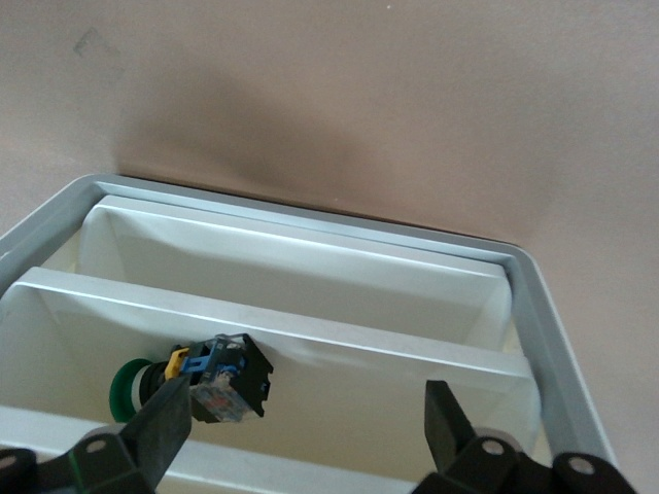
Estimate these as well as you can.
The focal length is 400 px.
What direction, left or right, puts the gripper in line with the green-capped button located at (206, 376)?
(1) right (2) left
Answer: 2
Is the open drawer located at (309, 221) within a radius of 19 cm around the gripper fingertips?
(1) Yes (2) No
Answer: 1
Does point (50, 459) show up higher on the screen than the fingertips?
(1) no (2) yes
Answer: 1
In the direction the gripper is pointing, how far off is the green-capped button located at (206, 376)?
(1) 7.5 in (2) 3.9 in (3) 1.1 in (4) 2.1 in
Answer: 3
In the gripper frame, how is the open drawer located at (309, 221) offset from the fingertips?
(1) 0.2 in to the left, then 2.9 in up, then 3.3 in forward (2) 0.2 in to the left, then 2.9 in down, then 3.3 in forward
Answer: 1
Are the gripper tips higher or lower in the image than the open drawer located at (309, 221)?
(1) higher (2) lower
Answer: 2
